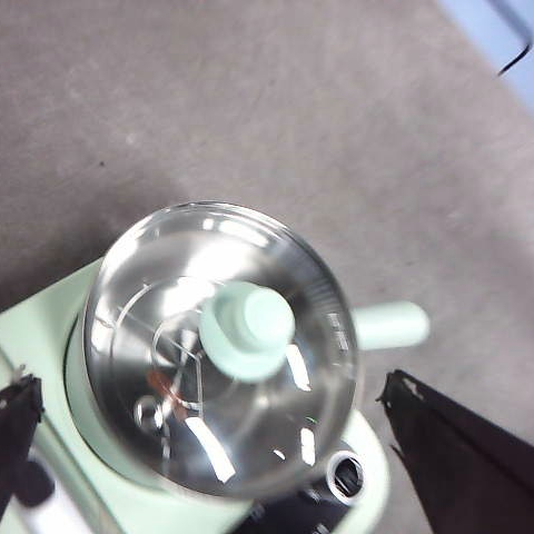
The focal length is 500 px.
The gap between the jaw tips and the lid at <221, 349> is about 12.0cm.
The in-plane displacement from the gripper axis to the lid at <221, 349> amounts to 0.3cm to the right and 5.1cm down.
